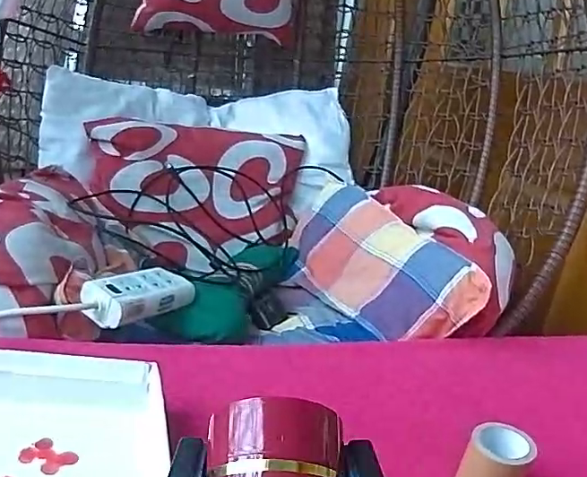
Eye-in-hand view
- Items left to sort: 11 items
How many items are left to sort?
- 11 items
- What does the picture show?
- A gripper's view over a bright pink surface, with a wicker-style seat full of cushions, cables and a white power strip behind it.
- Estimate the camera's range to the point at 73,452. Answer in metres.
- 0.325 m
- Checking: how far is the white tray seen at 136,381 from my camera right now in metres?
- 0.383 m
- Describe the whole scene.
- A pink surface in front has a white box or tray on the left, a shiny red cylinder between the gripper's dark fingers, and a hollow tan tube on the right. Behind it, a woven seat is piled with red and white patterned cushions, a plaid cushion and a white pillow. Black cables and a white power strip lie on top of the cushions.
- Which is closer: the point at 284,134, the point at 132,406?
- the point at 132,406
- I'm trying to tell which is farther from the camera, the point at 444,471 or the point at 57,201.
- the point at 57,201
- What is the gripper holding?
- It seems to be holding a shiny dark red cylinder with a gold-coloured band.
